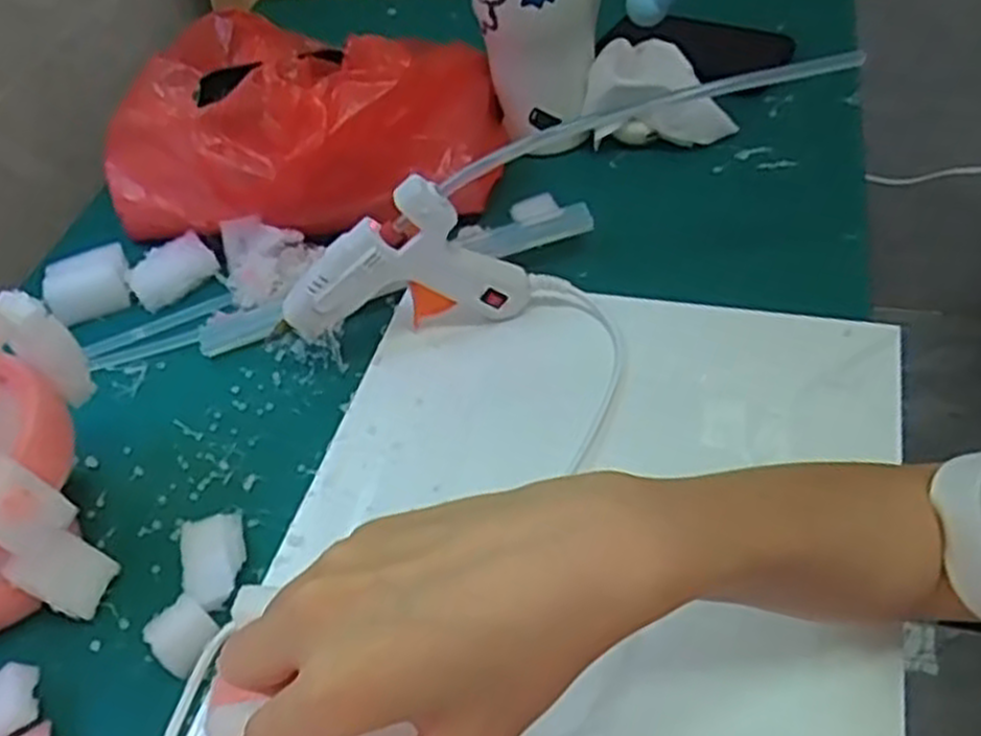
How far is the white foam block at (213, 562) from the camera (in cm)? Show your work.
Edges: (213, 515), (213, 612)
Physical size ≈ 5.1 cm
Size in pixels = 612 − 515 = 97 px
Focal length ≈ 840 px
Depth = focal length × physical size / size in pixels = 840 × 5.1 / 97 = 44.2 cm
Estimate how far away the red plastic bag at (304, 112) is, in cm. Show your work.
Edges: (104, 148), (508, 135)
Physical size ≈ 29.4 cm
Size in pixels = √((508 − 104)² + (148 − 135)²) = 404 px
Depth = focal length × physical size / size in pixels = 840 × 29.4 / 404 = 61.1 cm
